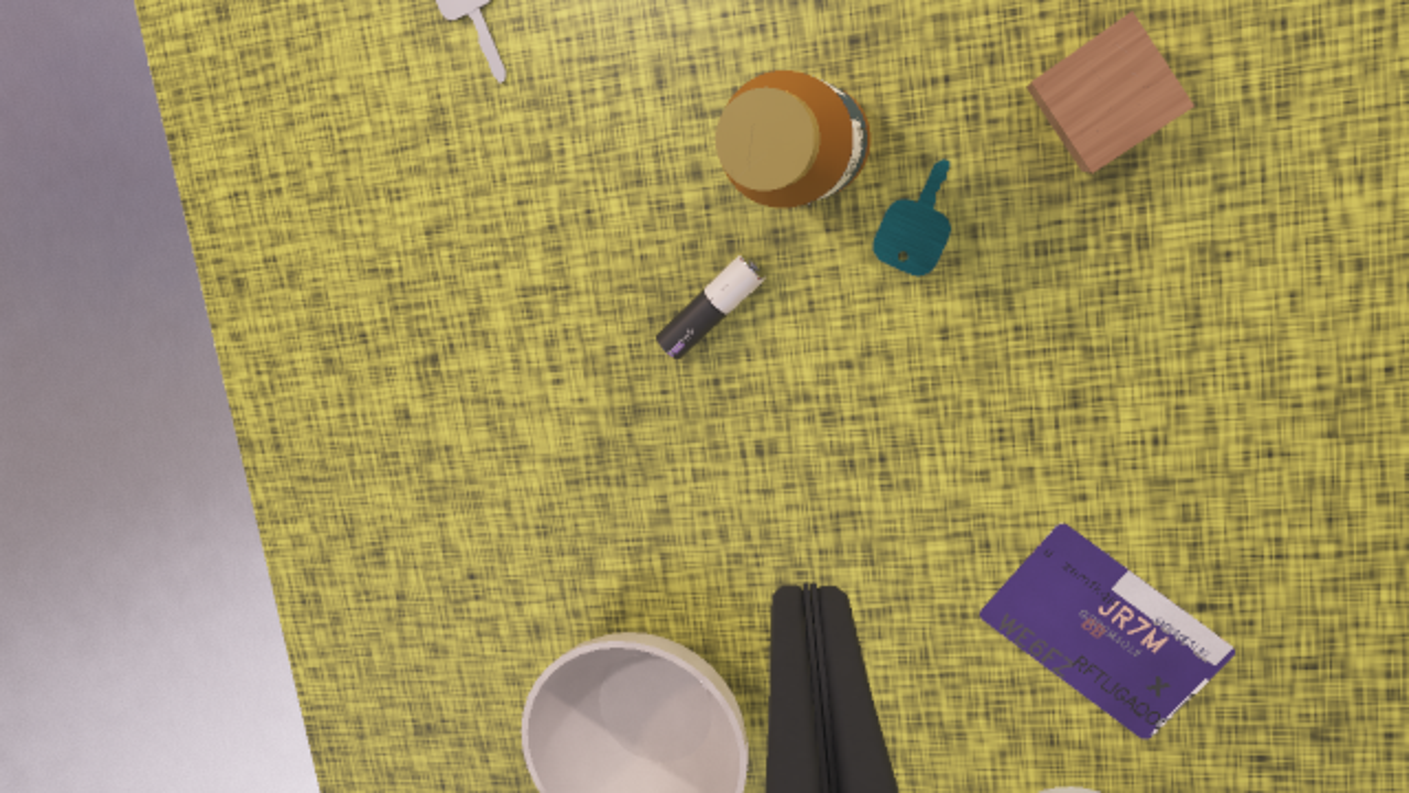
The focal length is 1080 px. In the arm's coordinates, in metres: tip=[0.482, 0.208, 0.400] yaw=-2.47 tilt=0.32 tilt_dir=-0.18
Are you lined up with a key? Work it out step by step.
Key: pixel (914, 230)
Going straight down, the gripper lands at: (924, 278)
Gap right in the image ≈ -0.004 m
Gap up in the image ≈ 0.019 m
Image right, in the arm's axes = (cos(yaw), sin(yaw)) = (cos(-2.47), sin(-2.47)) = (-0.783, -0.622)
Image up, in the arm's axes = (-sin(yaw), cos(yaw)) = (0.622, -0.783)
Move = gap right * image right + gap up * image up = -0.004 * (-0.783, -0.622) + 0.019 * (0.622, -0.783) = (0.015, -0.012) m
New position = tip + move = (0.482, 0.208) + (0.015, -0.012) = (0.497, 0.196) m
Length of the move = sqrt(0.015^2 + (-0.012)^2) = 0.019 m
Lined up (within 0.02 m)? 0.019 < 0.02, so yes
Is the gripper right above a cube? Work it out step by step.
Cube: pixel (1110, 95)
Going straight down, the gripper lands at: (924, 278)
Gap right in the image ≈ 0.058 m
Gap up in the image ≈ 0.069 m
Image right, in the arm's axes = (cos(yaw), sin(yaw)) = (cos(-2.47), sin(-2.47)) = (-0.783, -0.622)
Image up, in the arm's axes = (-sin(yaw), cos(yaw)) = (0.622, -0.783)
Move = gap right * image right + gap up * image up = 0.058 * (-0.783, -0.622) + 0.069 * (0.622, -0.783) = (-0.002, -0.090) m
New position = tip + move = (0.482, 0.208) + (-0.002, -0.090) = (0.480, 0.118) m
Length of the move = sqrt((-0.002)^2 + (-0.090)^2) = 0.090 m
Lined up (within 0.02 m)? 0.090 >= 0.02, so no
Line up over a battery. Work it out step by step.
Battery: pixel (710, 307)
Going straight down, the gripper lands at: (924, 278)
Gap right in the image ≈ -0.083 m
Gap up in the image ≈ -0.014 m
Image right, in the arm's axes = (cos(yaw), sin(yaw)) = (cos(-2.47), sin(-2.47)) = (-0.783, -0.622)
Image up, in the arm's axes = (-sin(yaw), cos(yaw)) = (0.622, -0.783)
Move = gap right * image right + gap up * image up = -0.083 * (-0.783, -0.622) + (-0.014) * (0.622, -0.783) = (0.056, 0.063) m
New position = tip + move = (0.482, 0.208) + (0.056, 0.063) = (0.538, 0.271) m
Length of the move = sqrt(0.056^2 + 0.063^2) = 0.084 m
Lined up before moving (within 0.02 m)? 0.084 >= 0.02, so no
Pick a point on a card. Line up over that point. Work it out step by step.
Card: pixel (1106, 631)
Going straight down, the gripper lands at: (924, 278)
Gap right in the image ≈ 0.083 m
Gap up in the image ≈ -0.140 m
Image right, in the arm's axes = (cos(yaw), sin(yaw)) = (cos(-2.47), sin(-2.47)) = (-0.783, -0.622)
Image up, in the arm's axes = (-sin(yaw), cos(yaw)) = (0.622, -0.783)
Move = gap right * image right + gap up * image up = 0.083 * (-0.783, -0.622) + (-0.140) * (0.622, -0.783) = (-0.152, 0.058) m
New position = tip + move = (0.482, 0.208) + (-0.152, 0.058) = (0.330, 0.266) m
Length of the move = sqrt((-0.152)^2 + 0.058^2) = 0.163 m
Lined up before moving (within 0.02 m)? 0.163 >= 0.02, so no
